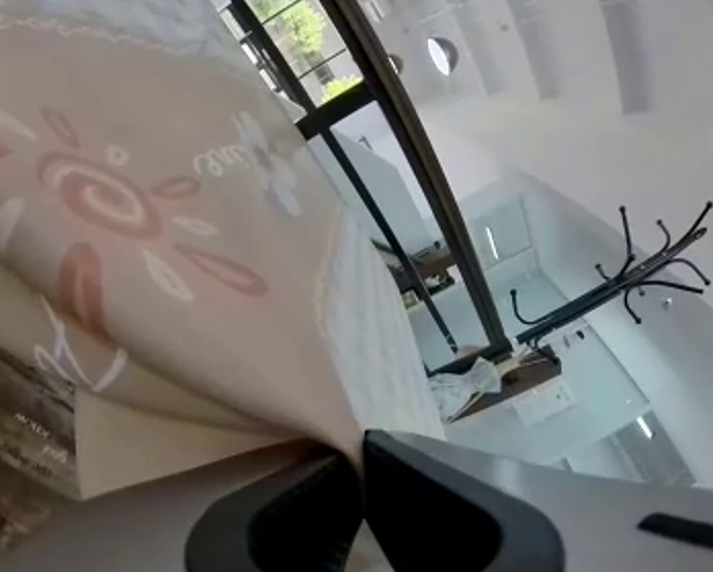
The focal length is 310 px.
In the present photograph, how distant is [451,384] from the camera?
81.9 centimetres

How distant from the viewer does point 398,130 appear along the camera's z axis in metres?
0.591

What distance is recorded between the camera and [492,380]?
0.793 metres

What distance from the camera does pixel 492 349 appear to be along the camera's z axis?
2.854 feet

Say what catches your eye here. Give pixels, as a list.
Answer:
- white ceiling (693, 11)
- window (289, 19)
